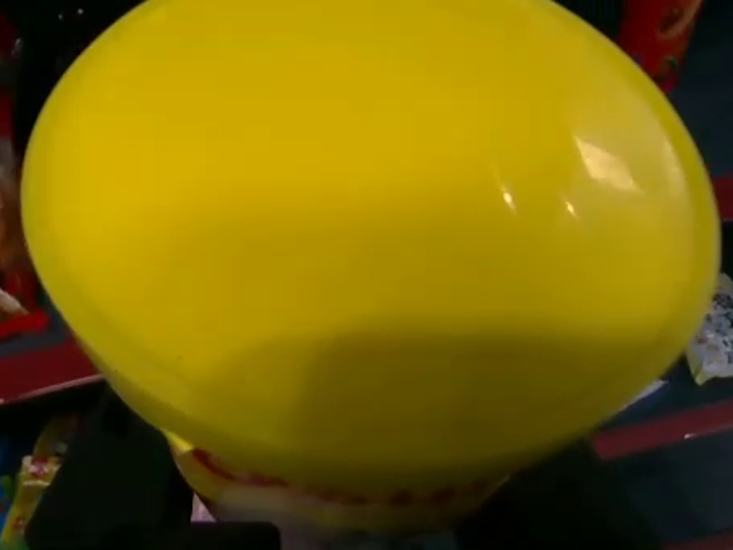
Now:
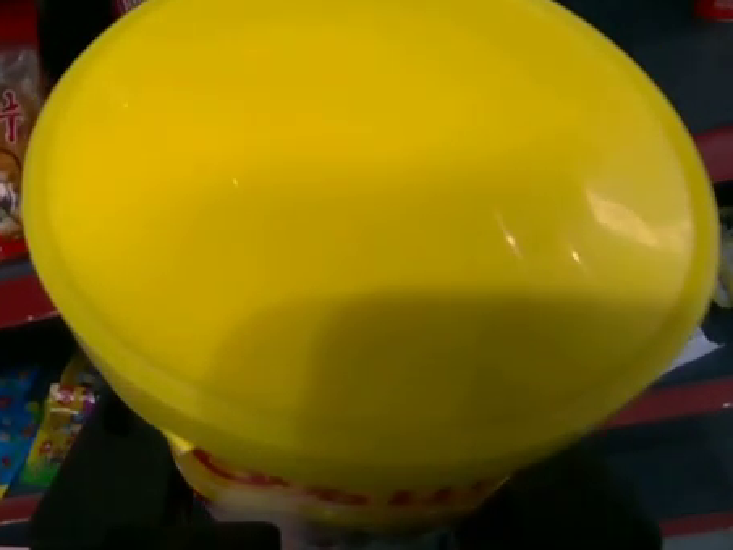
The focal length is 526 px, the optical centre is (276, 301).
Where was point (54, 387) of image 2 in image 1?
[27, 459]
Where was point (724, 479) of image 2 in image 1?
[687, 509]
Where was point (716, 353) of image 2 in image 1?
[663, 389]
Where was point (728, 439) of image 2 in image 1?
[687, 469]
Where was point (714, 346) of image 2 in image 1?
[661, 384]
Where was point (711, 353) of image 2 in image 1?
[659, 390]
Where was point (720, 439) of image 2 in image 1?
[680, 469]
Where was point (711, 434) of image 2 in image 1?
[671, 465]
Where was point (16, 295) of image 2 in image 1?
out of view
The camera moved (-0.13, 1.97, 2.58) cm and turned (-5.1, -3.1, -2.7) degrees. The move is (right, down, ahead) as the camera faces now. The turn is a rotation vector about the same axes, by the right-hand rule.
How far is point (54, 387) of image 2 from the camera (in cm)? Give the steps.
Match in image 1: (27, 459)
Lens distortion: small
Corrected for the turn = (27, 459) rotated by (5.1, 3.1, 2.7) degrees = (60, 395)
Disparity in y = 395 - 387 = 8 px, too small to triangulate
Depth by eye: about 87.6 cm
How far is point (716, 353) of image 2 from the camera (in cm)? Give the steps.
Match in image 1: (663, 389)
Lens distortion: small
Corrected for the turn = (663, 389) rotated by (5.1, 3.1, 2.7) degrees = (700, 363)
Disparity in x = 700 - 716 = -16 px
Pixels from centre = 700 - 276 = 424 px
Depth = (focal length * move right - pixels from centre * move ahead) / disparity = (526 * (-0.13) - 424 * 2.58) / (-16) = (-68.38 - 1093.92) / (-16) = -1162.3 / (-16) = 72.6 cm
